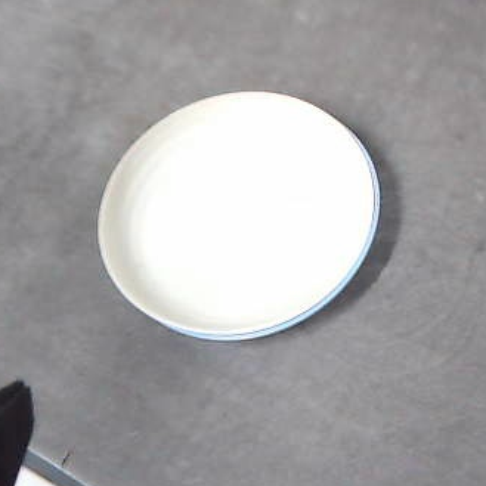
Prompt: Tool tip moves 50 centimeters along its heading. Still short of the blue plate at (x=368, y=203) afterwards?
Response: nope

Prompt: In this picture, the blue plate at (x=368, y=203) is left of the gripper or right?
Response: right

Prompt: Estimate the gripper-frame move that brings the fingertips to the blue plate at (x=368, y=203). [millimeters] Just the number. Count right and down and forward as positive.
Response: [64, 71, 339]

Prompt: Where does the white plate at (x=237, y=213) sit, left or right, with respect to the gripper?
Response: left

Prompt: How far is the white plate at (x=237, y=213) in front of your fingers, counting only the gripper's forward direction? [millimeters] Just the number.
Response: 370

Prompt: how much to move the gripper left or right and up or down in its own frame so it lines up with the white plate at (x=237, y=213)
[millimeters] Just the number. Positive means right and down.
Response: [-30, 89]

